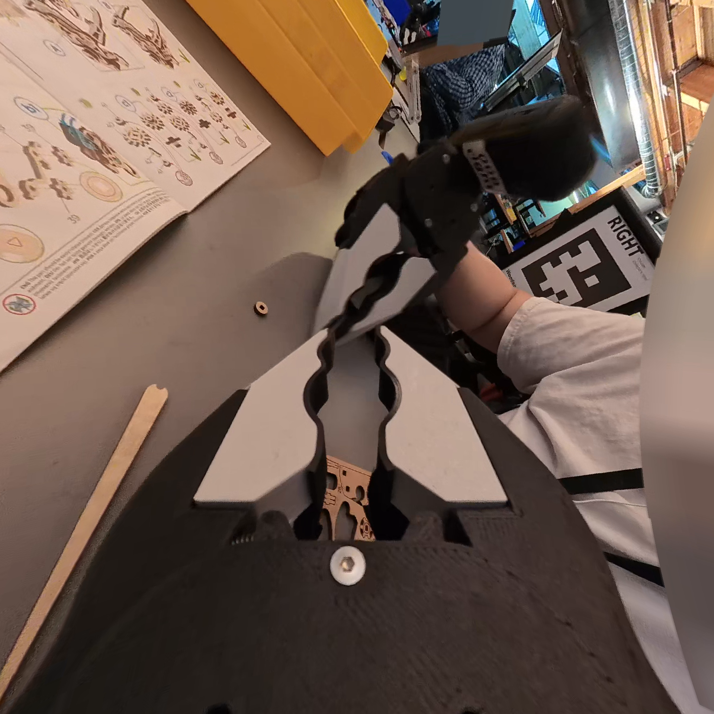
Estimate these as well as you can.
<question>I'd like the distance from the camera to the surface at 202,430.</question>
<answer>8.1 cm</answer>
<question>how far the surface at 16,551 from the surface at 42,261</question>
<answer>10.0 cm</answer>
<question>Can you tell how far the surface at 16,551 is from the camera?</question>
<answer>9.1 cm</answer>
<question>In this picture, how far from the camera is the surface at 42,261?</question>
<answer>11.5 cm</answer>
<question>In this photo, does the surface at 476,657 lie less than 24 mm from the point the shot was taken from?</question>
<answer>no</answer>
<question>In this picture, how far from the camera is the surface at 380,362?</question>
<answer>12.6 cm</answer>
